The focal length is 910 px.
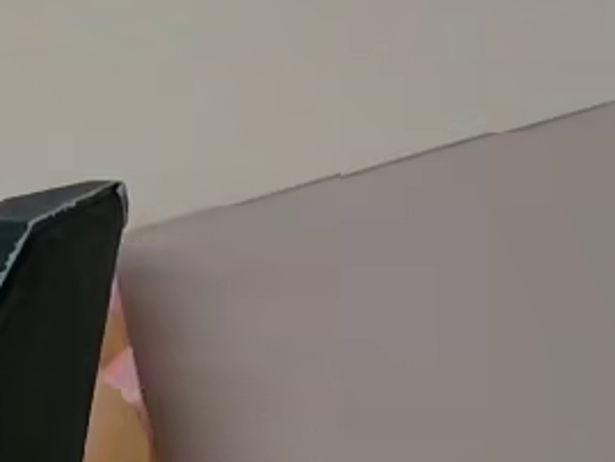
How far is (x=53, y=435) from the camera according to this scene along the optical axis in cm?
7.8

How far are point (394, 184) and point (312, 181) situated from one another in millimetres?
33

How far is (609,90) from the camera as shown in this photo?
0.35 m

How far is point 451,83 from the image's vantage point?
1.256ft

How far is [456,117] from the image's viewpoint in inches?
14.14

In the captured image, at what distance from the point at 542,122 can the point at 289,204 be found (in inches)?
4.05

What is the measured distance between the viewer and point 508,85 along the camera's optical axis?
0.37 meters

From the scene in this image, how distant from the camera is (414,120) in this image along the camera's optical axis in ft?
1.20

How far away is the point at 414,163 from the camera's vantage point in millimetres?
340

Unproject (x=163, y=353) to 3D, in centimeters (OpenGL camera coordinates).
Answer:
(-4.4, -3.7, -28.1)

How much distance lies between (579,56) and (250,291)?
18.1cm

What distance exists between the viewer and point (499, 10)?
1.406ft

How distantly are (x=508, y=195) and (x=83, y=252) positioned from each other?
243mm

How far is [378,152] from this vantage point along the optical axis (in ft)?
1.16

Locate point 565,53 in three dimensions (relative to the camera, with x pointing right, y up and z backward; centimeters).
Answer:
(11.1, 7.6, -38.1)

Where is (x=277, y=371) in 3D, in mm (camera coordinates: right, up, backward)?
(-8, -40, -263)
